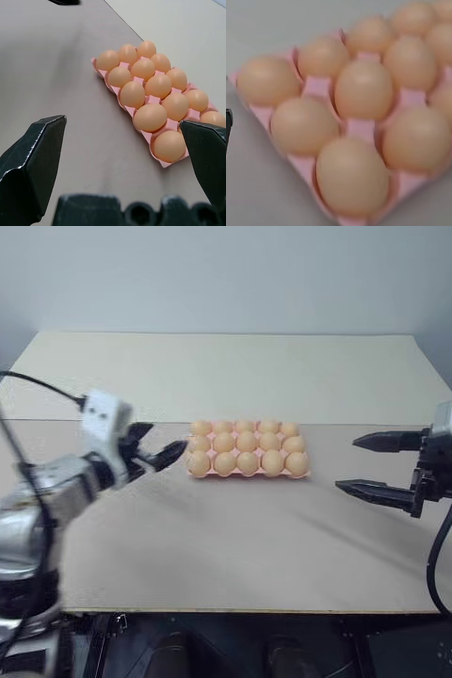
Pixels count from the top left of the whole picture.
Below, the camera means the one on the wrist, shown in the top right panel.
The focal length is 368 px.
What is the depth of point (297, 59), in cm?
26.2
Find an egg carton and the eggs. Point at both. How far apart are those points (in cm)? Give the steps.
Egg carton: at (345, 221), depth ≈ 19.0 cm
Eggs: at (365, 87), depth ≈ 23.2 cm
Gap in the image plane ≈ 7.3 cm
Depth gap = 23.2 - 19.0 = 4.2 cm
Total distance = sqrt(gap in the image plane^2 + depth gap^2) = sqrt(7.3^2 + 4.2^2) = 8.4 cm
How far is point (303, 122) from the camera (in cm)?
21.2
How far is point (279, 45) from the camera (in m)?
0.330
